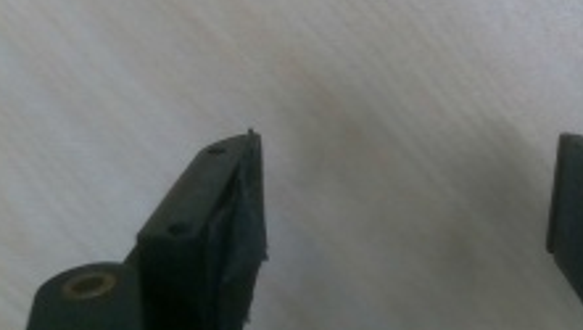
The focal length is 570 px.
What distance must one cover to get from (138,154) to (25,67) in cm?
3.3

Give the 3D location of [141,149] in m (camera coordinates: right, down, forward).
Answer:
(-0.035, -0.004, 0.138)

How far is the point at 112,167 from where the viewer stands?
14.0 cm

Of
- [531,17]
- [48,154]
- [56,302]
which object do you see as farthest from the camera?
[48,154]

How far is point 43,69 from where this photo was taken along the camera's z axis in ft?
0.451

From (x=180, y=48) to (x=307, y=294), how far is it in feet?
0.215

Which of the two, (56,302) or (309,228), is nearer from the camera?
(56,302)

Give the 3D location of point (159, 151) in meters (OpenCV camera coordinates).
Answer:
(-0.030, -0.003, 0.137)

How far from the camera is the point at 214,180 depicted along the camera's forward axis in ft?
0.264

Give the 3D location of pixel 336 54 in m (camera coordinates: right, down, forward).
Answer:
(0.010, -0.025, 0.127)

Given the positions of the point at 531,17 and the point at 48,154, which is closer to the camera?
the point at 531,17

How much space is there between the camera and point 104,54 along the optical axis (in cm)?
13.5

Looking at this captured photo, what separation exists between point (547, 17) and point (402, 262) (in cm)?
6.6

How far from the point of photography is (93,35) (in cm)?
13.4

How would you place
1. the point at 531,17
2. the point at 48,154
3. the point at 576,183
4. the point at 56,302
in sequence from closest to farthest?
1. the point at 56,302
2. the point at 576,183
3. the point at 531,17
4. the point at 48,154

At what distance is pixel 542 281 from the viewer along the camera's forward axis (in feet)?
0.442

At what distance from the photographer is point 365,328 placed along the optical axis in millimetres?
142

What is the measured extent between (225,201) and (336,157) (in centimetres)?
5.9

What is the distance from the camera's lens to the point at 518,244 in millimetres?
133

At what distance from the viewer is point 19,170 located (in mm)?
144

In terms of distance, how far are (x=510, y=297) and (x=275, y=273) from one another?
0.057 metres

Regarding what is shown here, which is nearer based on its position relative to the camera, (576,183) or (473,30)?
(576,183)

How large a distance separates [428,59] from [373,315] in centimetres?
6.3
